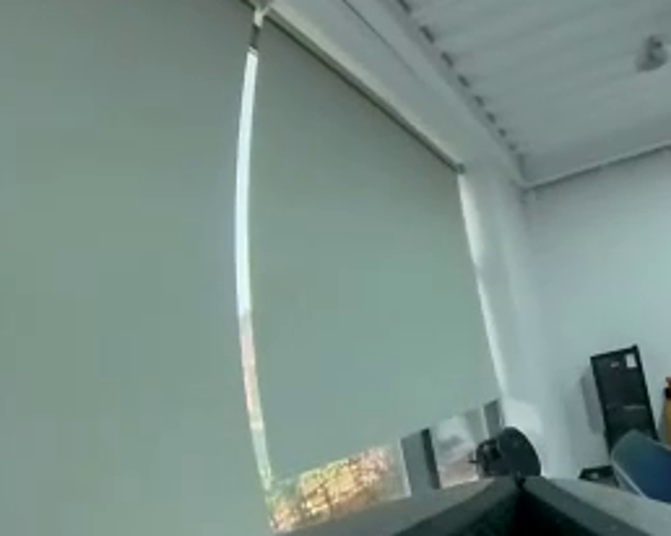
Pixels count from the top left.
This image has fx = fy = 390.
How far does the camera sit from the spot at [217, 113] in cm? A rough figure will do. Digits only.
134

Which lies at the greater depth: the spot at [404, 107] or the spot at [557, 206]?
spot at [557, 206]

Depth of the spot at [209, 193] from the viewer in cm? A rough figure will do. Digits only.
126

Find out if the spot at [498, 352] is farther than 580 cm from the camera
Return a boolean.
false

